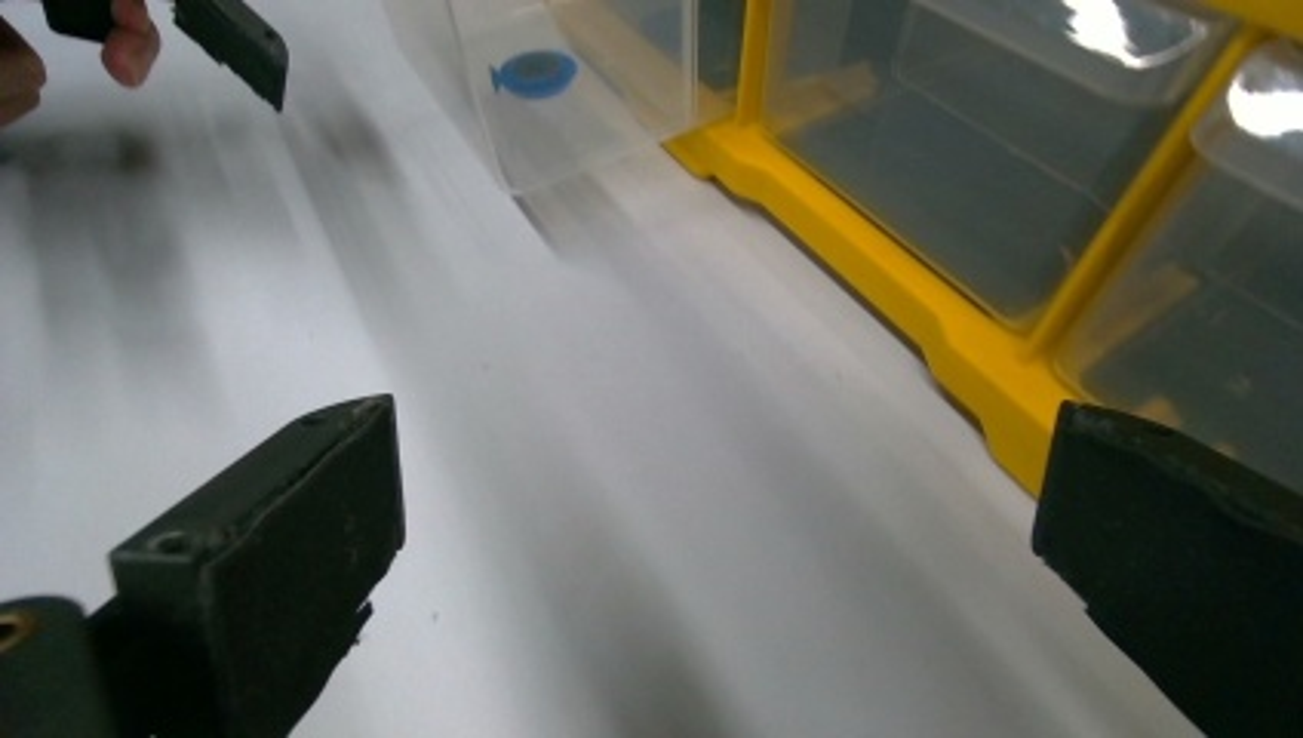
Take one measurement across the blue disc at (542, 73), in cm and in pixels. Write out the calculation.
True size ≈ 2.4 cm
Endpoints: (493, 73), (576, 73)
Apparent size = 576 - 493 = 83 px
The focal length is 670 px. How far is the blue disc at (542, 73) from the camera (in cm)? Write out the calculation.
Distance = focal length * true size / apparent size = 670 * 2.4 / 83 = 19.4 cm
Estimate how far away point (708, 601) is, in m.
0.16
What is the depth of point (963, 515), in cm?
17.0
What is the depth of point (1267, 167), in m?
0.10
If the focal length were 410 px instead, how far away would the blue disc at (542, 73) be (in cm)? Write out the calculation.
Distance = focal length * true size / apparent size = 410 * 2.4 / 83 = 11.9 cm
